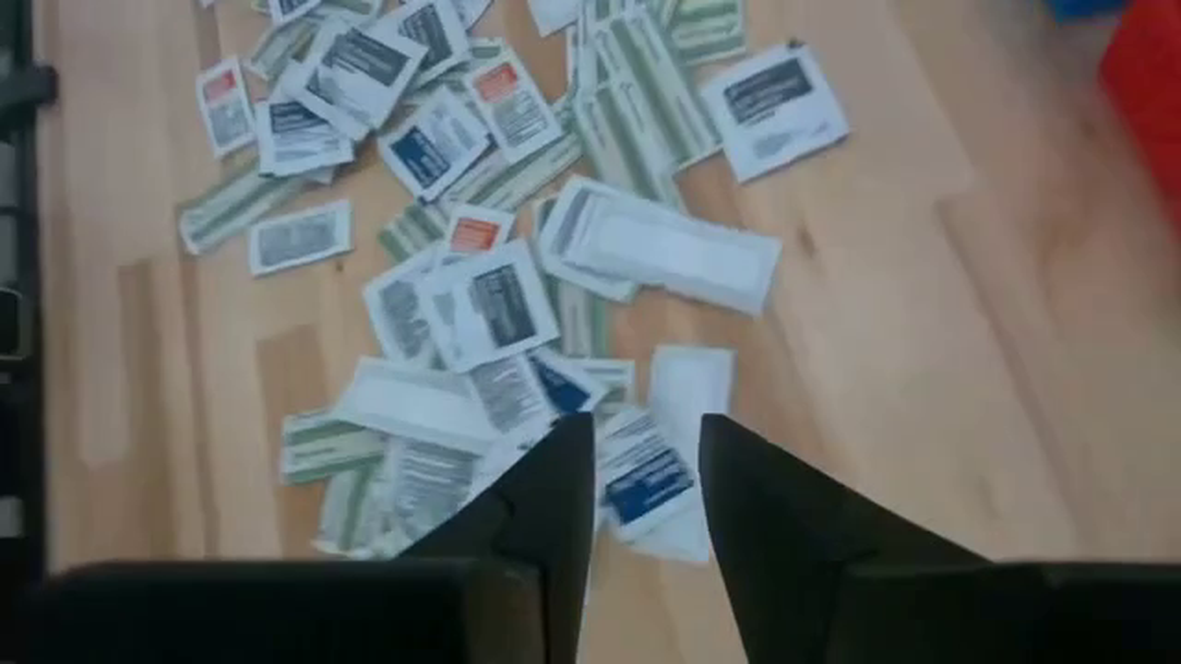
Moving the red bin seen at <1141, 61> over to the white packet seen at <482, 296> requires a horizontal shift in the frame to the left.
Since the green-striped packet seen at <329, 445> won't move, the red bin seen at <1141, 61> must go to the left in the image to meet it.
Toward the red bin seen at <1141, 61>, the green-striped packet seen at <329, 445> must move in the image in this vertical direction: up.
The way the red bin seen at <1141, 61> must go, vertically in the frame, to land at the white packet seen at <482, 296> is down.
